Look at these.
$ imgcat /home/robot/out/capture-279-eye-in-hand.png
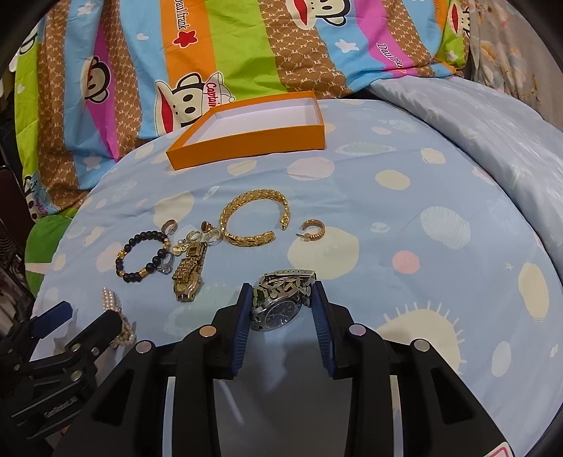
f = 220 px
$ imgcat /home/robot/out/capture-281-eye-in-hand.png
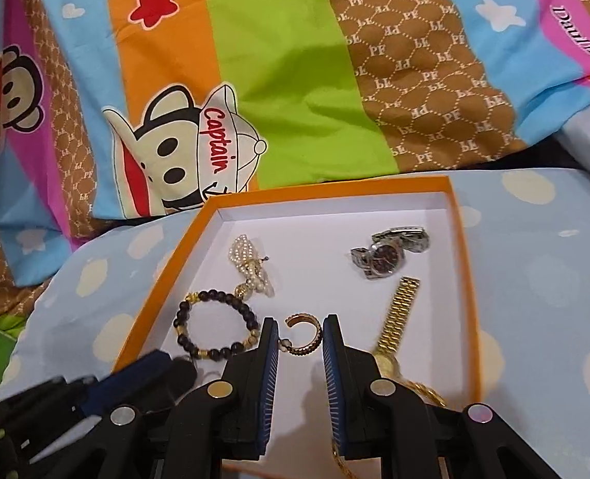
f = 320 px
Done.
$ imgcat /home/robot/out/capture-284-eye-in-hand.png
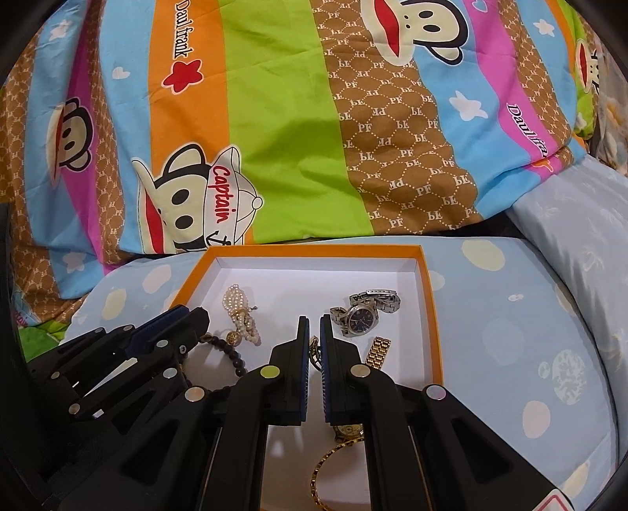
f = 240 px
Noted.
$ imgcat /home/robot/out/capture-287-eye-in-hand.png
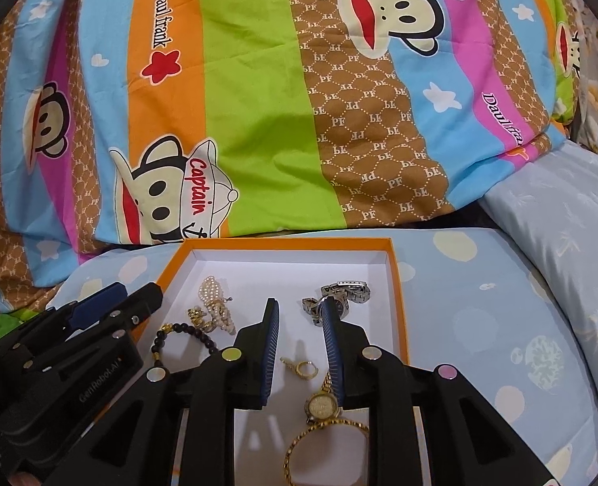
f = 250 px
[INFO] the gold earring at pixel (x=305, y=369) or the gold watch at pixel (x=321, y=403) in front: The gold watch
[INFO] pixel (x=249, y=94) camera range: 29 cm
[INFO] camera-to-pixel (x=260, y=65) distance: 29 cm
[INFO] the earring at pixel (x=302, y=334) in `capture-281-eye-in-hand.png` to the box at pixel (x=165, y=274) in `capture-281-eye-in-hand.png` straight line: 11 cm
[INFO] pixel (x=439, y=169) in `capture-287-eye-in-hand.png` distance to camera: 25 cm
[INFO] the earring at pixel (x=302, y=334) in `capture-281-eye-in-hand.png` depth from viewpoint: 19 cm
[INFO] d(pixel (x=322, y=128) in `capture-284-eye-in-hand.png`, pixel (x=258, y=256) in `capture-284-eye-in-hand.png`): 18 cm
